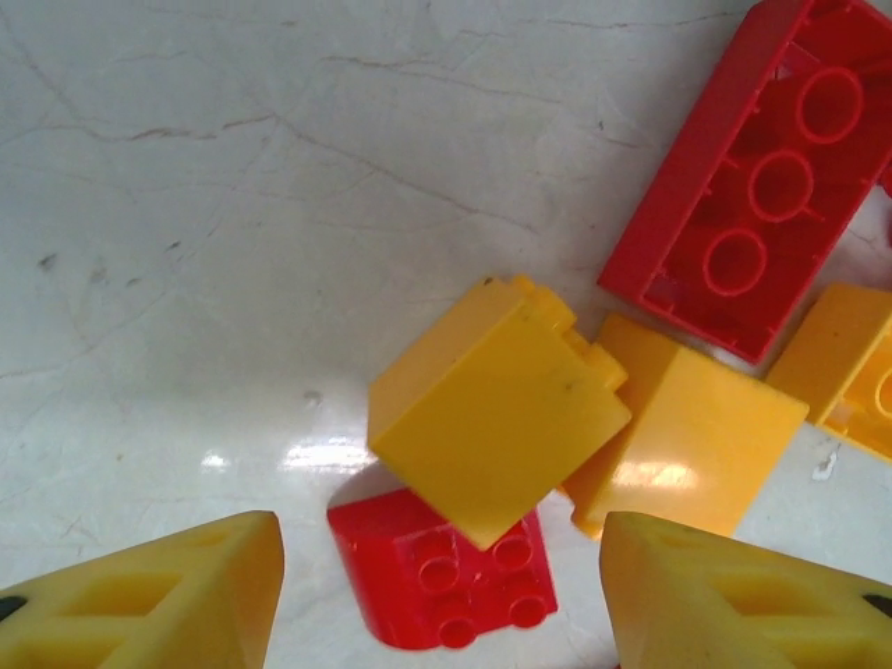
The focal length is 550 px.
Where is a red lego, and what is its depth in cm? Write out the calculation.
Position in the image: (775, 159)
Edges: (687, 118), (853, 211)
Size in pixels = sqrt((853 - 687)^2 + (211 - 118)^2) = 190 px
Actual size ≈ 3.6 cm
Distance from the camera = focal length * actual size / size in pixels = 550 * 3.6 / 190 = 10.4 cm
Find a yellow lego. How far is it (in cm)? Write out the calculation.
Position in the image: (499, 400)
Edges: (410, 486), (574, 332)
Size in pixels = sqrt((574 - 410)^2 + (486 - 332)^2) = 225 px
Actual size ≈ 4.2 cm
Distance from the camera = focal length * actual size / size in pixels = 550 * 4.2 / 225 = 10.3 cm
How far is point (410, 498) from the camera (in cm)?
12.9
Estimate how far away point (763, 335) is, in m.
0.109
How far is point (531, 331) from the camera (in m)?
0.094
